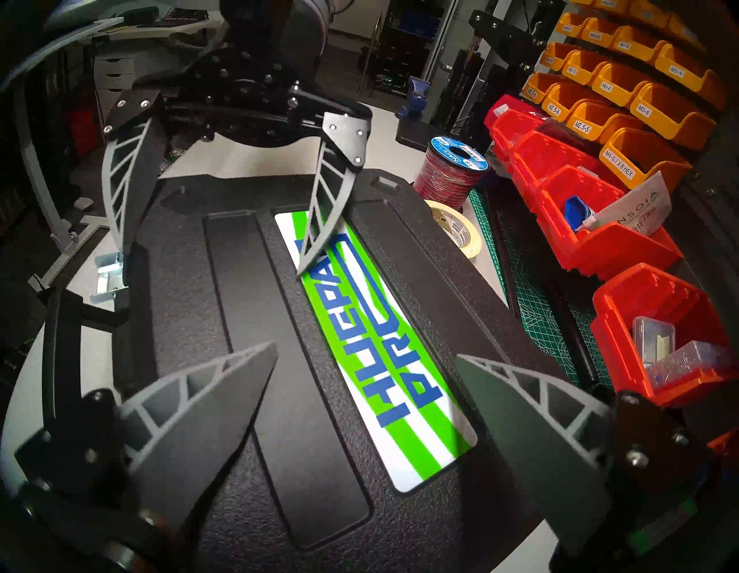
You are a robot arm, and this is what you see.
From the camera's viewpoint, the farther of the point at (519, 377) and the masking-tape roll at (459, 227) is the masking-tape roll at (459, 227).
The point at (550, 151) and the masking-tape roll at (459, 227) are 0.164 metres apart.
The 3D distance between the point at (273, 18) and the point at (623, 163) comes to 0.405 metres.
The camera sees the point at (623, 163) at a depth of 0.286 metres.
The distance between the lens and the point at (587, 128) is 0.345 metres.
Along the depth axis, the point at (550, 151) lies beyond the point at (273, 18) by 0.233 metres.
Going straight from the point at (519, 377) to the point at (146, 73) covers 2.387 metres.
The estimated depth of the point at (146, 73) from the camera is 1.404 metres.
